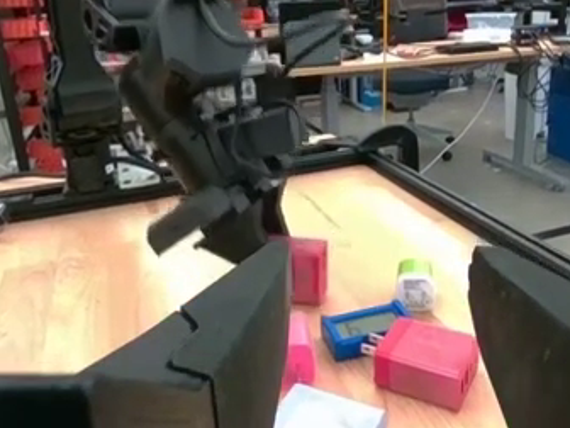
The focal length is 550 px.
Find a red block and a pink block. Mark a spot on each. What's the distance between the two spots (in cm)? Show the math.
Red block: pixel (426, 354), depth ≈ 33.5 cm
Pink block: pixel (301, 352), depth ≈ 34.3 cm
Offset across the image ≈ 7.7 cm
Depth offset = 34.3 - 33.5 = 0.8 cm
Straight-line distance = √(offset across the image² + depth offset²) = √(7.7² + 0.8²) = 7.7 cm
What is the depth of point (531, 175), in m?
2.897
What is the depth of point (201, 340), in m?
0.065
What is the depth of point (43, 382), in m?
0.035
